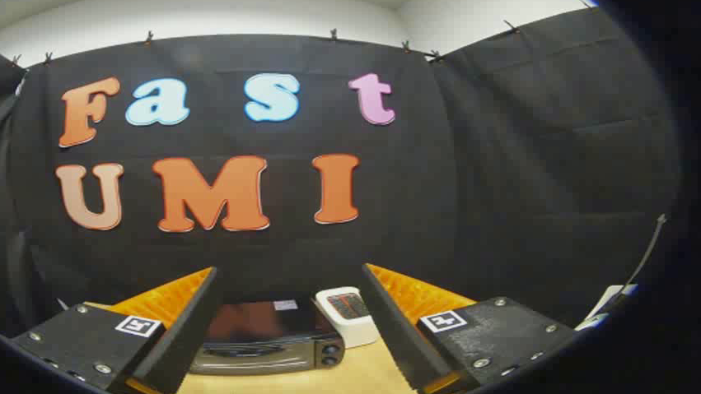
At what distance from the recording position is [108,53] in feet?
1.721

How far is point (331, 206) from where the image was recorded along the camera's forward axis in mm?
901

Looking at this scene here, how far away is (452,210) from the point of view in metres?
1.127

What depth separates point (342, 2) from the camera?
5.601ft

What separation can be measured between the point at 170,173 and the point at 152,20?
1.455 metres

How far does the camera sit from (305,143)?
0.853m

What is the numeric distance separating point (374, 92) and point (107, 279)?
1261 mm

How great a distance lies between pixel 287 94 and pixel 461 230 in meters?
0.933

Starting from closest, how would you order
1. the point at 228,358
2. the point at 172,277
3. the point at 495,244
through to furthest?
the point at 228,358 < the point at 172,277 < the point at 495,244

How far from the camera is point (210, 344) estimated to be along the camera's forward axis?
0.427m

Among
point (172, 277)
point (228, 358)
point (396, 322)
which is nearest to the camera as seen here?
point (396, 322)

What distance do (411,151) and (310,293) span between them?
0.707 m

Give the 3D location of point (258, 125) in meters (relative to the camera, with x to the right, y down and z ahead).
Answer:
(-0.285, -0.260, 0.787)

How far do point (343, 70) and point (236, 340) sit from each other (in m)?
1.029

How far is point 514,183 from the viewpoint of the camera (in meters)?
0.919

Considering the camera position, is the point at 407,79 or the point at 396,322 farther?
the point at 407,79

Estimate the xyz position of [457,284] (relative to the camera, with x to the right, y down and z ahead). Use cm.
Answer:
(50.3, 45.0, 110.0)

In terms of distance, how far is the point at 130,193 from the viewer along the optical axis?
624mm

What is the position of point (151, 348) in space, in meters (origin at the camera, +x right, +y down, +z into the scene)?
(-0.060, 0.061, 0.056)

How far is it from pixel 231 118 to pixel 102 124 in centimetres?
45.4

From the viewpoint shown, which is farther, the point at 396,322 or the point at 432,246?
the point at 432,246

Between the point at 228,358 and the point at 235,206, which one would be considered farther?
the point at 235,206

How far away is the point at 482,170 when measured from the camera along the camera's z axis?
1020 mm
